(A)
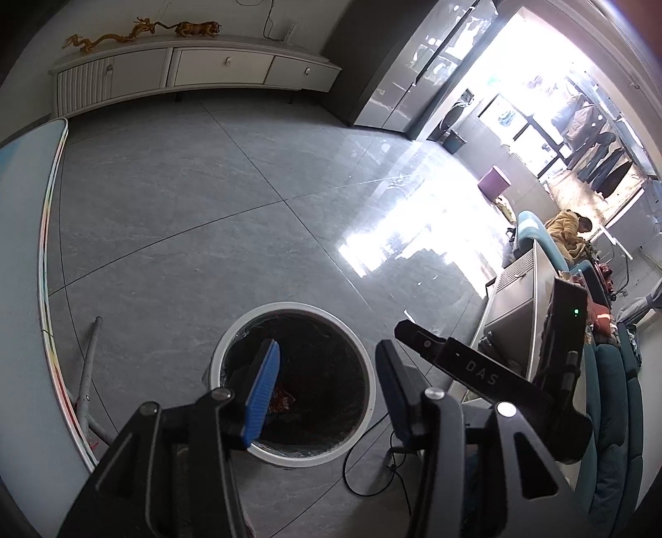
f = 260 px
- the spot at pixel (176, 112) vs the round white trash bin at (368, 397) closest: the round white trash bin at (368, 397)
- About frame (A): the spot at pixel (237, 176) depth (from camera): 87.6 centimetres
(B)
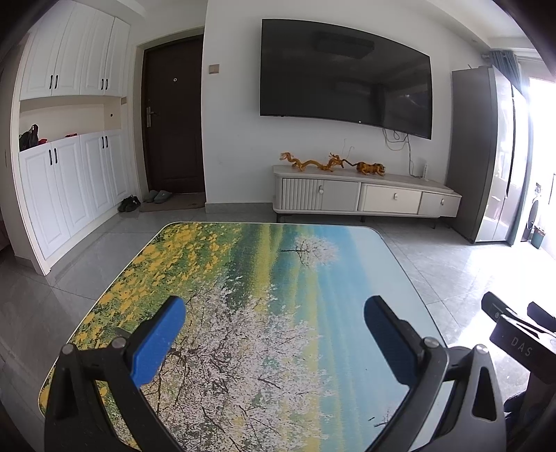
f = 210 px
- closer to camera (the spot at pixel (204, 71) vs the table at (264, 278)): the table at (264, 278)
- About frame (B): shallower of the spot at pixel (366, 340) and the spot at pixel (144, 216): the spot at pixel (366, 340)
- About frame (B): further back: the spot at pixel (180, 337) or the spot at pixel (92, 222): the spot at pixel (92, 222)
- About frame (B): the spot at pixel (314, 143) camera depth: 157.7 centimetres
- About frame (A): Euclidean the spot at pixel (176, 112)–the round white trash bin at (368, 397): 146.3 centimetres
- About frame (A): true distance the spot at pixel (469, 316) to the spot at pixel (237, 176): 119.5 centimetres
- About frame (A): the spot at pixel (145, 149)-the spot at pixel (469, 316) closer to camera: the spot at pixel (145, 149)
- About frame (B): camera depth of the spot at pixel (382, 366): 20.6 centimetres
